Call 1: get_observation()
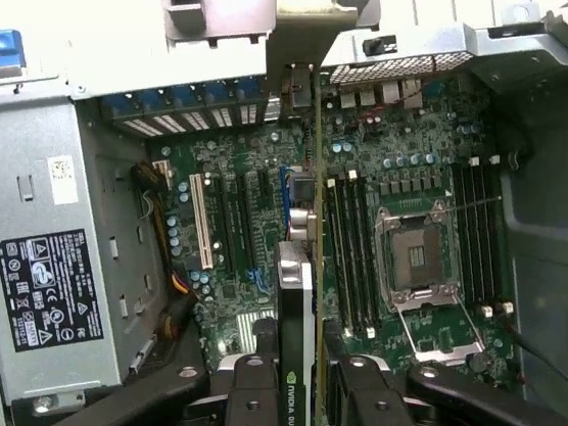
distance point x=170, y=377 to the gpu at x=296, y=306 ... 4.8cm.
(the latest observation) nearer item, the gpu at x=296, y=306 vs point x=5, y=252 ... The gpu at x=296, y=306.
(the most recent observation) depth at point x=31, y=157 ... 21.8cm.
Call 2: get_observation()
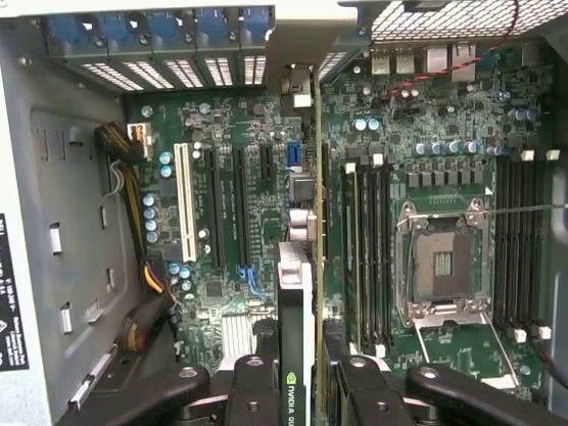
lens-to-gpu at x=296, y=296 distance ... 13.1cm.
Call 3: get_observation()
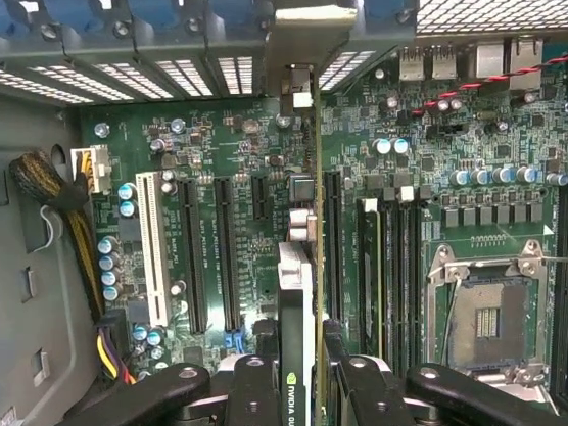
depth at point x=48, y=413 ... 17.9cm.
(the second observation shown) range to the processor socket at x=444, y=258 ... 32.5cm.
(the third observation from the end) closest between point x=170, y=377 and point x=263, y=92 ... Point x=170, y=377.
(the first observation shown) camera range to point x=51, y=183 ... 22.0cm.
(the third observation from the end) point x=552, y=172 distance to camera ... 32.9cm.
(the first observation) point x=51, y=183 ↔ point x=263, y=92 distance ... 13.8cm.
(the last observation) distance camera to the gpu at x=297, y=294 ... 13.1cm.
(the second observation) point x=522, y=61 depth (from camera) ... 28.6cm.
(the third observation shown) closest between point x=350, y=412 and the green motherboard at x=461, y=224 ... Point x=350, y=412.
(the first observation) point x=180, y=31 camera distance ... 37.2cm.
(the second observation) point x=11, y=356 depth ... 16.0cm.
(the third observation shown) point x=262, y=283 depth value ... 23.7cm.
